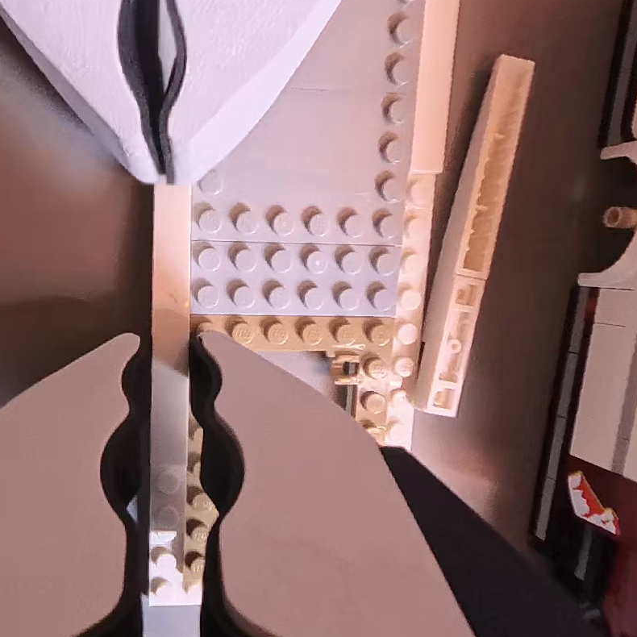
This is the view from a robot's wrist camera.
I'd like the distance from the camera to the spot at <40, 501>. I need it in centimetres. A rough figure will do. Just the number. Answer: 8
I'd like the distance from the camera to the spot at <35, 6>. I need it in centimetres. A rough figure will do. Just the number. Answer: 10
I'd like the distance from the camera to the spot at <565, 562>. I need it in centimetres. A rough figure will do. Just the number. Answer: 18
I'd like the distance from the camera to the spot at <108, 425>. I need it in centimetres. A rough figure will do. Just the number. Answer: 9
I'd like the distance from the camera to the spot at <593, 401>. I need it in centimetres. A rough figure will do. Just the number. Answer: 17
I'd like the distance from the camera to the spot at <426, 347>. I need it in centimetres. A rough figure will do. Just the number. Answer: 16
